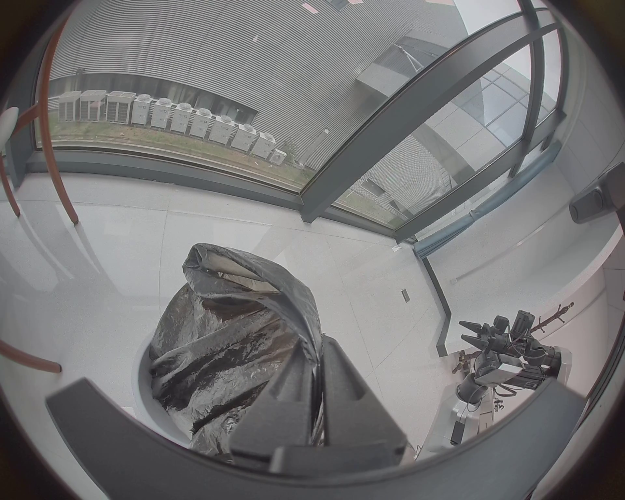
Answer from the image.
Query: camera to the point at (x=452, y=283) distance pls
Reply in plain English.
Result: About 206.4 cm from the camera.
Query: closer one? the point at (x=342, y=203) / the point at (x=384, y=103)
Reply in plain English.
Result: The point at (x=384, y=103) sits closer.
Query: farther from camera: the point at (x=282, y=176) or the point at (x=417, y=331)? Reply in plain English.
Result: The point at (x=417, y=331).
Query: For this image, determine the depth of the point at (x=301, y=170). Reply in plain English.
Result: About 79.2 cm.
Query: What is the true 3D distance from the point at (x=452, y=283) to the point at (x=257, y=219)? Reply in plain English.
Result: approx 278.1 cm
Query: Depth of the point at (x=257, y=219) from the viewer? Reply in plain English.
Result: 71.5 cm or so.
